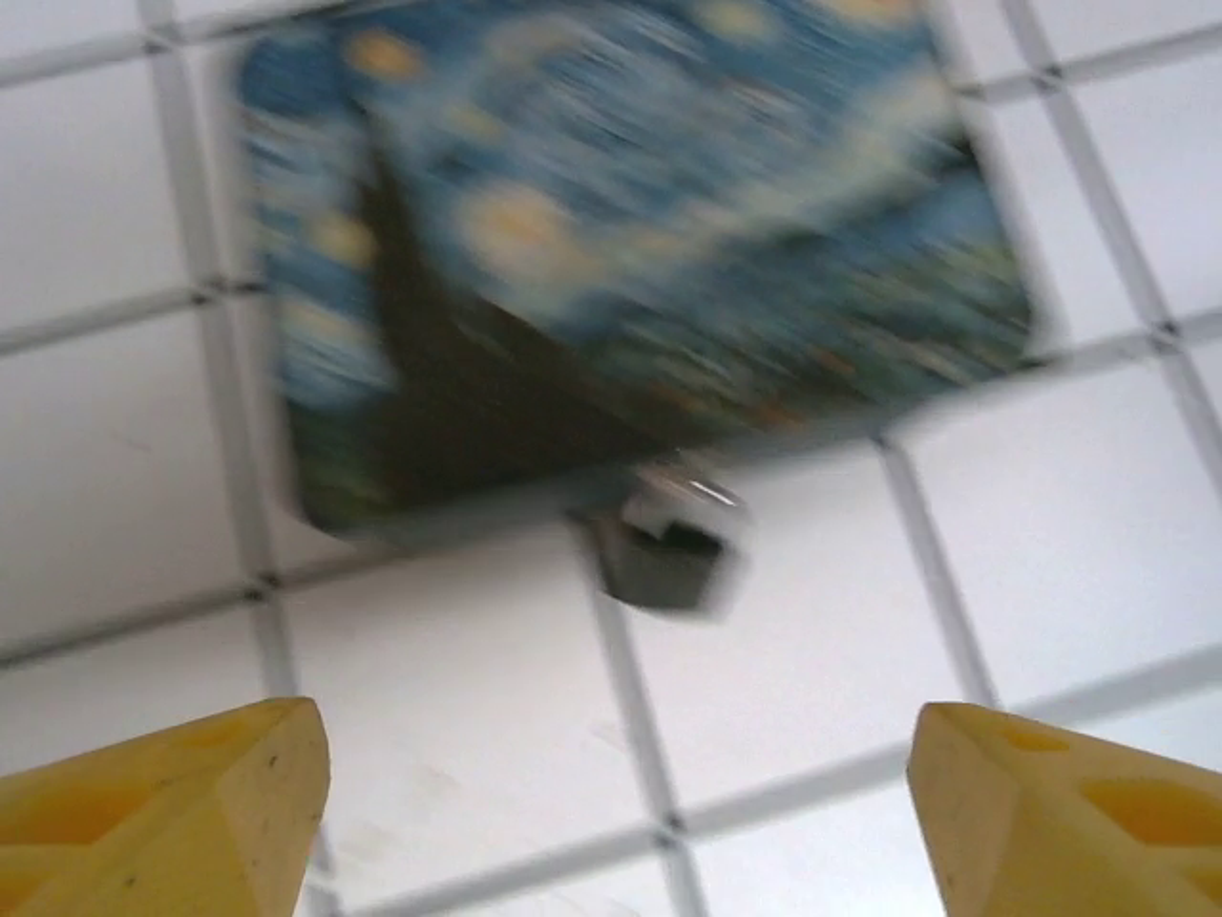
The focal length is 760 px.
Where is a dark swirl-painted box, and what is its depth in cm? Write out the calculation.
Location: (579, 237)
Endpoints: (271, 289), (967, 137)
Apparent span = sqrt((967 - 271)^2 + (289 - 137)^2) = 712 px
Physical span ≈ 16.3 cm
Distance = focal length * physical span / apparent span = 760 * 16.3 / 712 = 17.4 cm
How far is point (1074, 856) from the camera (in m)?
0.063
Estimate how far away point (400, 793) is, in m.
0.217
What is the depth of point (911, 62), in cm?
17.9
